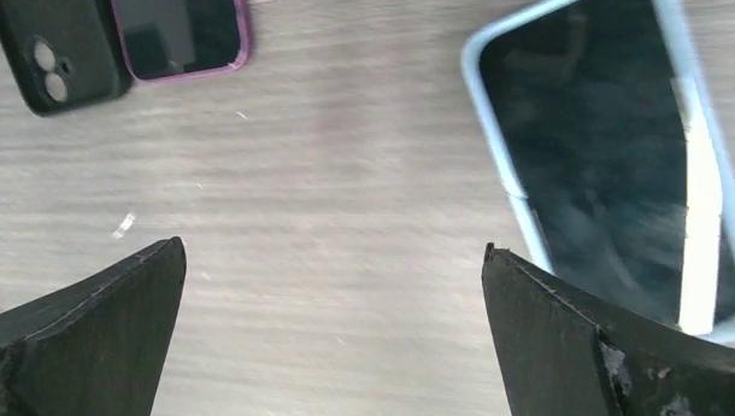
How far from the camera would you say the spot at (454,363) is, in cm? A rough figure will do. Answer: 27 cm.
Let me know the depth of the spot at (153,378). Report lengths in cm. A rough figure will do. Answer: 13 cm.
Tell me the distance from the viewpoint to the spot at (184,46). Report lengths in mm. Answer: 250 mm.
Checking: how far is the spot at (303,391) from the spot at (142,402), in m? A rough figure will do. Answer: 0.20 m.
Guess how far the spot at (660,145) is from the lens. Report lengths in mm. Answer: 205 mm.
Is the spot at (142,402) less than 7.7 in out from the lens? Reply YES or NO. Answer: YES.
